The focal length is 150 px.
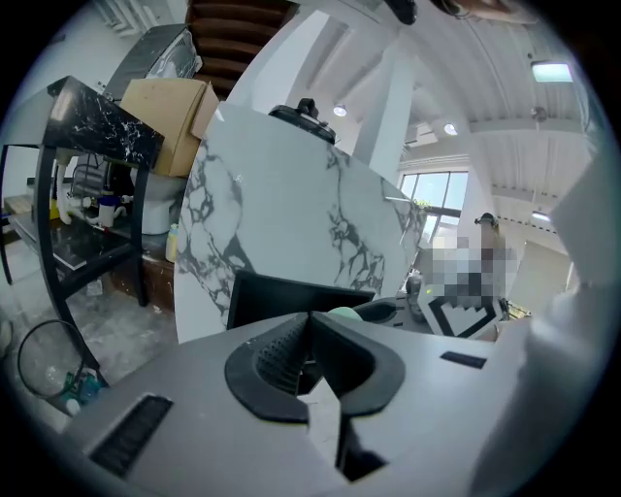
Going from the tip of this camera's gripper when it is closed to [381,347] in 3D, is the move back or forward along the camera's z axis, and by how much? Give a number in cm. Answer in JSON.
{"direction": "back", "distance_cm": 5.4}

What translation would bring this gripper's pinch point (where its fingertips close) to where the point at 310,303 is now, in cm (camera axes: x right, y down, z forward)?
(-0.3, 4.7, 12.8)

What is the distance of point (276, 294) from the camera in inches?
8.40

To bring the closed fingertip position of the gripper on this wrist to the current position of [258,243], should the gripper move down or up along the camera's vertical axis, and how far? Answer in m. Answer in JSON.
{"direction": "up", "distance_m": 0.055}

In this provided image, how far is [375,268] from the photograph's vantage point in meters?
0.270

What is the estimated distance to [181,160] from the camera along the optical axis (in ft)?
1.661

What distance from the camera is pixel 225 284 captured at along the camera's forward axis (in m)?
0.190

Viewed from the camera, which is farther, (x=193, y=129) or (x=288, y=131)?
(x=193, y=129)

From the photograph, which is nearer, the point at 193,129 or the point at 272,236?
the point at 272,236

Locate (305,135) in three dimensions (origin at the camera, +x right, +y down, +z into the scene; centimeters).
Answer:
(-0.4, -14.5, 16.8)

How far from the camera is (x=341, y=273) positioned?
0.245 metres

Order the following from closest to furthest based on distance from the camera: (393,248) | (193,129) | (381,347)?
(381,347) < (393,248) < (193,129)

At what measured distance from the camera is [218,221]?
0.547 feet

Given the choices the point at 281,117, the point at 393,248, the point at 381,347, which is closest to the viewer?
the point at 381,347

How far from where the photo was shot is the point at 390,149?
2.265 ft

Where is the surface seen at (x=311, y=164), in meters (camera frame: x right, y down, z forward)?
(0.005, -0.108, 0.183)

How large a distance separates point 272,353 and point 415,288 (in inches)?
6.36

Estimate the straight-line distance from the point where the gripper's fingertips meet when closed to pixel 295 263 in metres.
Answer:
0.111

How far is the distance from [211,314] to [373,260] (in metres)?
0.297

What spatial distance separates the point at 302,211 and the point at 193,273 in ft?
0.577

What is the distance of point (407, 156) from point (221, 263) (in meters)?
7.886

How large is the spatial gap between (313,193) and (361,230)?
0.102m

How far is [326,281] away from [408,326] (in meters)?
0.143

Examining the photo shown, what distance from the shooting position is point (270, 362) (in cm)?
6.3

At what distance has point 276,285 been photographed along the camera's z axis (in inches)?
8.24

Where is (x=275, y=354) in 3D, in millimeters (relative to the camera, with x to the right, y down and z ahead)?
(-18, 59, 66)

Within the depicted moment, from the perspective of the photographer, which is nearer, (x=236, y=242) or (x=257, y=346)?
(x=257, y=346)
